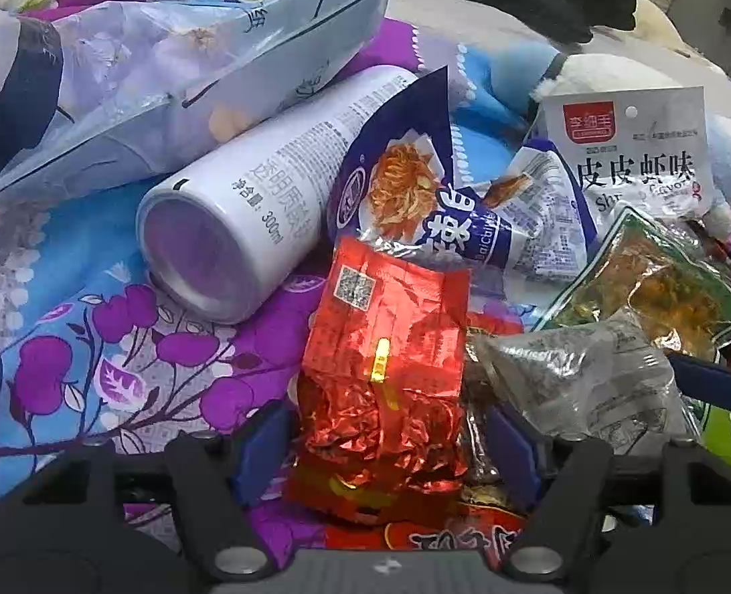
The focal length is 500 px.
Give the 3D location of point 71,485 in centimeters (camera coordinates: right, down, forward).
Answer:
(-5.5, 3.5, 7.7)

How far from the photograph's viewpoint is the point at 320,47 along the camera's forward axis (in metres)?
0.191

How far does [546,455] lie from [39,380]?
0.137 metres

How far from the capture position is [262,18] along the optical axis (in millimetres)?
234

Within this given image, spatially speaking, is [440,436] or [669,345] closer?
[440,436]

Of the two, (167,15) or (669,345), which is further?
(167,15)

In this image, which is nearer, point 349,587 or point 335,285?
point 349,587

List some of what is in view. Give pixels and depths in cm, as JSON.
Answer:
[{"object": "white spray can", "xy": [251, 203], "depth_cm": 16.2}, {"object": "large pale blue bag", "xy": [144, 76], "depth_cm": 21.1}, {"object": "blue packet", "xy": [432, 190], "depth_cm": 23.1}, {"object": "red foil packet", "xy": [388, 357], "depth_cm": 16.0}]

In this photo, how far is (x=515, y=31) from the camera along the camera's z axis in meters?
0.487

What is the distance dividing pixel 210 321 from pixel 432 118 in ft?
0.521

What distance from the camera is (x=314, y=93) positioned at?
22.9 cm

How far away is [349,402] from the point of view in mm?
144

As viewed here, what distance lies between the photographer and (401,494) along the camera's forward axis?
0.445 feet

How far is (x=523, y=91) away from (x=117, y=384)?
32.7cm

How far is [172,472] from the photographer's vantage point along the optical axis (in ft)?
0.271

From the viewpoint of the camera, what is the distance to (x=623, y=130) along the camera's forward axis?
0.904ft

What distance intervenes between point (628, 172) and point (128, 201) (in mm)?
287

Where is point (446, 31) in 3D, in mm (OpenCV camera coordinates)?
(65, -221, 371)
